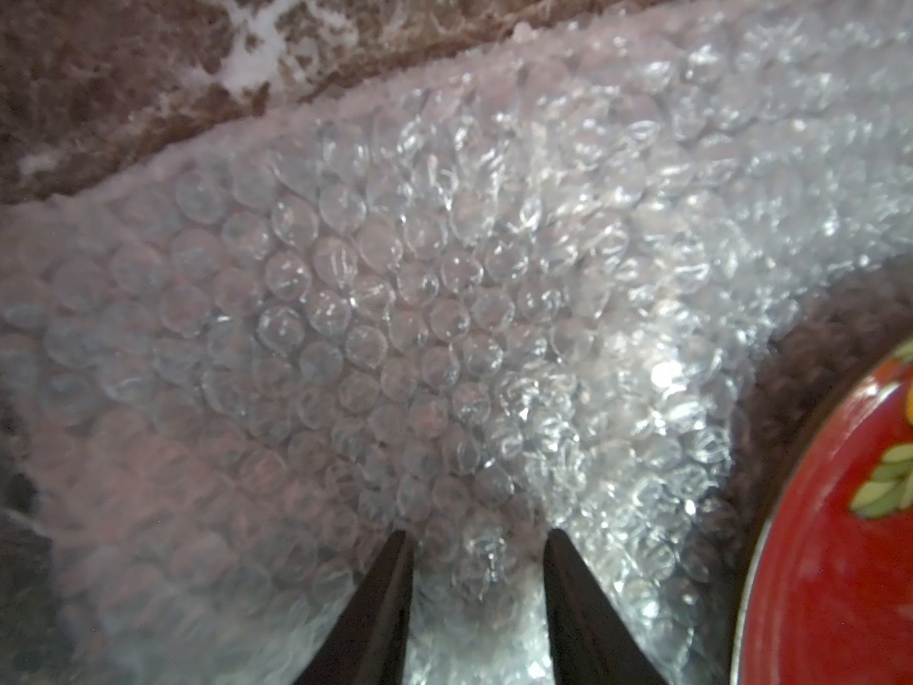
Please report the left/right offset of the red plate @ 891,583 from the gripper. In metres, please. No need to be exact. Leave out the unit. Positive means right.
0.11
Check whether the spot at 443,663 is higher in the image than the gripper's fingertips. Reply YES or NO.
NO.
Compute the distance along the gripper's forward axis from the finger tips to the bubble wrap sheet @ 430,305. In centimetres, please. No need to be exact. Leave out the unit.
3
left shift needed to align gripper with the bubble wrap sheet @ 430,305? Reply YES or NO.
YES.
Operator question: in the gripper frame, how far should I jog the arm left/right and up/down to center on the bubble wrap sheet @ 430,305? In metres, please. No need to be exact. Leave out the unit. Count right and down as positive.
[-0.01, -0.05]
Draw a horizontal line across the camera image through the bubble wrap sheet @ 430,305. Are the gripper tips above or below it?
Below.
